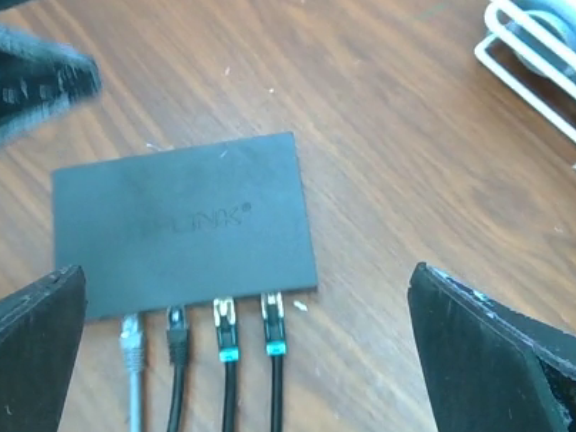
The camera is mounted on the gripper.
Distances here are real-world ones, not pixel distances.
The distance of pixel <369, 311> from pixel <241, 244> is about 8.9 cm.
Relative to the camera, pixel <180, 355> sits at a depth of 32.9 cm.
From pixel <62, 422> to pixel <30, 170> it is 17.0 cm.
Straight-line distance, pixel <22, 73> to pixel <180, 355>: 21.7 cm.
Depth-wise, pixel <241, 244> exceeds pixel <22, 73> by 18.7 cm.
